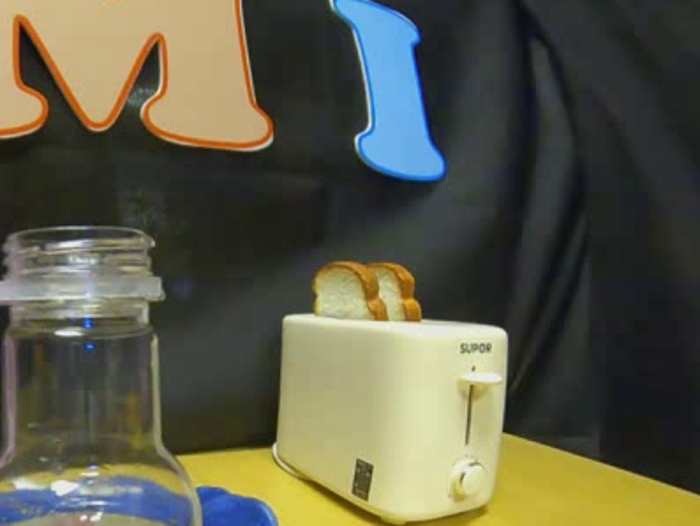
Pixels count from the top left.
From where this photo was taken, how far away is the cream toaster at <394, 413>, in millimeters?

440 millimeters

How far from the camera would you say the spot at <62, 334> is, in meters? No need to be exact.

0.12 meters

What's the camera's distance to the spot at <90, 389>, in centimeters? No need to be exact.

12 centimeters

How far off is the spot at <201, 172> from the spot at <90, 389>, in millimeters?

487 millimeters

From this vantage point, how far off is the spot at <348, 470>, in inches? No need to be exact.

18 inches

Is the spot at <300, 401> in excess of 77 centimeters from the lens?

no

